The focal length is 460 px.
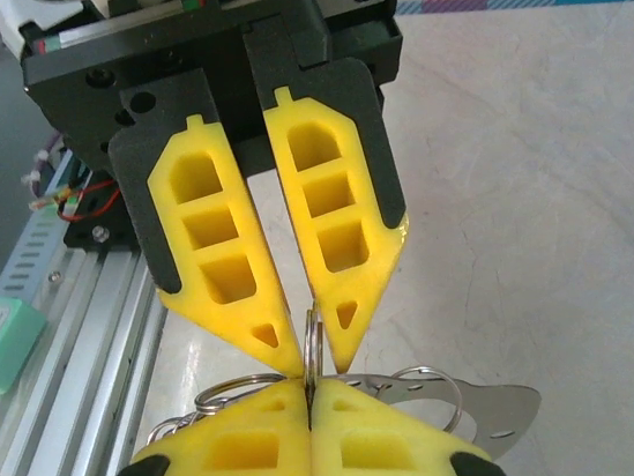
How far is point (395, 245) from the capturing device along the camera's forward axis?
0.340 feet

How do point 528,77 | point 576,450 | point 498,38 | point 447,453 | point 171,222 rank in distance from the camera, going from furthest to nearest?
1. point 498,38
2. point 528,77
3. point 576,450
4. point 171,222
5. point 447,453

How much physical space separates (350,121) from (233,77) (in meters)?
0.036

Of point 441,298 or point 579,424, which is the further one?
point 441,298

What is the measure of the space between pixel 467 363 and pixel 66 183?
0.395 meters

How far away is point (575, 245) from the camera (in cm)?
35.2

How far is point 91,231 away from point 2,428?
157 mm

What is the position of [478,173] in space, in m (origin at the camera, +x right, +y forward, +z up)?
(0.142, 0.403, 0.056)

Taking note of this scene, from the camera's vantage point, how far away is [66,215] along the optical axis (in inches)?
15.40

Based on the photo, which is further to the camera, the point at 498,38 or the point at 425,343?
the point at 498,38

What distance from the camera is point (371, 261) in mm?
103

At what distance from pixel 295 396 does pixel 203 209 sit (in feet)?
0.149

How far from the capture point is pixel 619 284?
1.083 feet

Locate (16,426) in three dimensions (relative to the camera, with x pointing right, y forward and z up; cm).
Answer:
(-20.2, 29.7, -12.7)

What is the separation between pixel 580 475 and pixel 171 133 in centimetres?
29.0

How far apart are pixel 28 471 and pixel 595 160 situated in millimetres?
495

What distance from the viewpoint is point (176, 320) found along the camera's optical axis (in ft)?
1.102

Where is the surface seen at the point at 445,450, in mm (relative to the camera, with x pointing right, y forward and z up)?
(18, 65, -30)

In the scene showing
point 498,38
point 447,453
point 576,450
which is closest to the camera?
point 447,453

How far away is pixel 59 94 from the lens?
0.348ft

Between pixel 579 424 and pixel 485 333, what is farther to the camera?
pixel 485 333

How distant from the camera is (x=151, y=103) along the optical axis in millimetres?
110

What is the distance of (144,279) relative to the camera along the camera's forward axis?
0.360 metres
